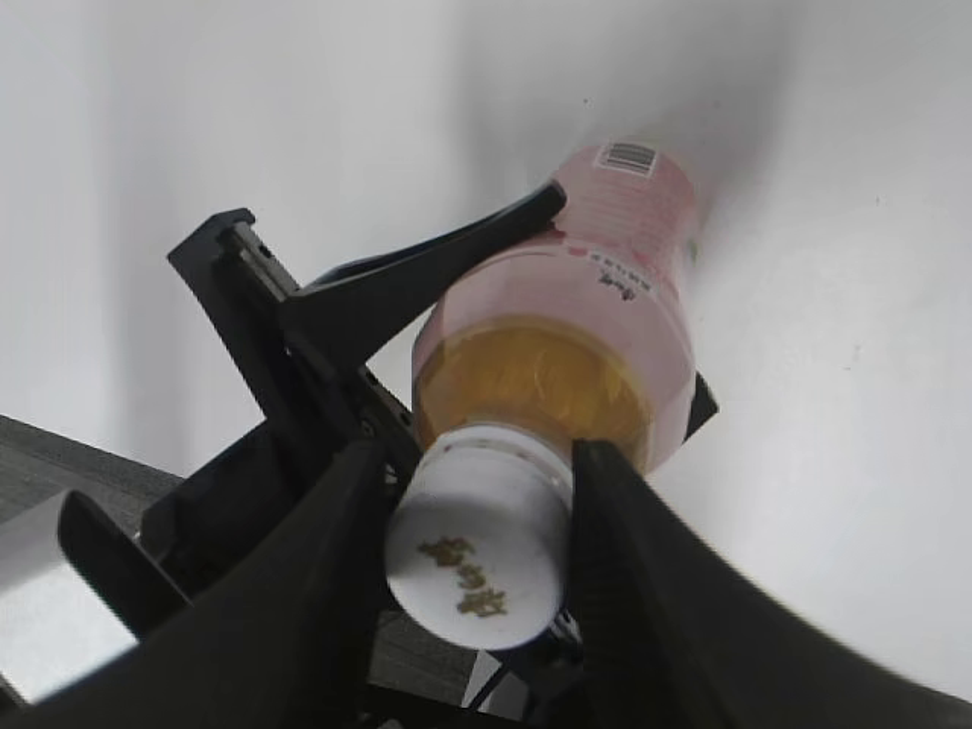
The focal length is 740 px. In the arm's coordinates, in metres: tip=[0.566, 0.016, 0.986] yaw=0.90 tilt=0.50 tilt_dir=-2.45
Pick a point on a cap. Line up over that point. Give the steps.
Cap: at (474, 549)
Spot straight below the gripper: (482, 493)
Gap right in the picture: about 0.005 m
Gap up in the picture: about -0.001 m
Picture right, in the arm's axes = (cos(yaw), sin(yaw)) = (cos(0.90), sin(0.90)) = (0.622, 0.783)
Picture up, in the arm's axes = (-sin(yaw), cos(yaw)) = (-0.783, 0.622)
Move = gap right * picture right + gap up * picture up = 0.005 * (0.622, 0.783) + (-0.001) * (-0.783, 0.622) = (0.004, 0.003) m
Target = tip + move = (0.566, 0.016) + (0.004, 0.003) = (0.570, 0.019) m
Distance to move = sqrt(0.004^2 + 0.003^2) = 0.005 m
Lined up already (within 0.02 m)? 0.005 < 0.02, so yes
